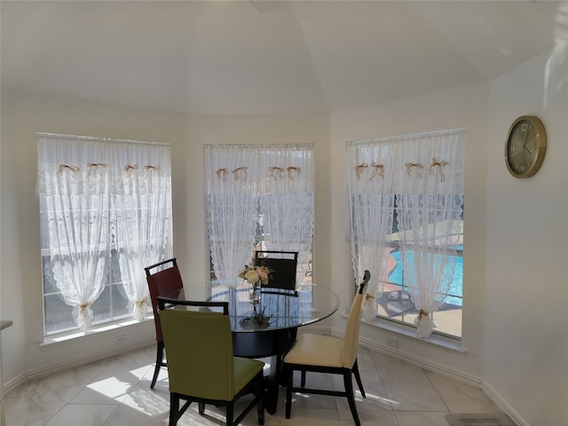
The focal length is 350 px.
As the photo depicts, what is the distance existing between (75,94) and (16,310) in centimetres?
196

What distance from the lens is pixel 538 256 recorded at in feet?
7.51

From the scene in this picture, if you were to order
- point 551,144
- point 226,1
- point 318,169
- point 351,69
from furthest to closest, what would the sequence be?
point 318,169, point 351,69, point 226,1, point 551,144

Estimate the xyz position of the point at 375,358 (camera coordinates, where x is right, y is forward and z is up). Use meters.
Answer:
(0.90, 3.44, -1.42)

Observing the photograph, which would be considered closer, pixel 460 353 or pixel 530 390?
pixel 530 390

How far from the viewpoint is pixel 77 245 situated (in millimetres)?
3326

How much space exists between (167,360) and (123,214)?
1.91 m

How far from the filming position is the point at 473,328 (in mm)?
2955

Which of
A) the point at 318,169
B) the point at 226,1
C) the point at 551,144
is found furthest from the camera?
the point at 318,169

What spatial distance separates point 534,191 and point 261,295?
7.10ft

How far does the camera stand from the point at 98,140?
135 inches

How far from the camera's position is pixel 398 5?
2.46m

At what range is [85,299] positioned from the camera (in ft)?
11.1

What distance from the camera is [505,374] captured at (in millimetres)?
2611

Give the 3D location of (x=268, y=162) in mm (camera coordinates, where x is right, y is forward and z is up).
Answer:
(-172, 3896, 554)

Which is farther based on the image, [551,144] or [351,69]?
[351,69]

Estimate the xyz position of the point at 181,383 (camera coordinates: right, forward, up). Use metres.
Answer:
(-0.63, 2.17, -1.05)

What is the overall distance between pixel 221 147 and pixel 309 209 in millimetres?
1195

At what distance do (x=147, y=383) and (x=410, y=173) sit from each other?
297cm

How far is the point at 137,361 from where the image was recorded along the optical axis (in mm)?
3414

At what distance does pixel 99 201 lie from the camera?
3.45 m

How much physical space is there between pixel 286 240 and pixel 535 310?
230 cm

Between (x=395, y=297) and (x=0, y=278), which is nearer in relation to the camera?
(x=0, y=278)
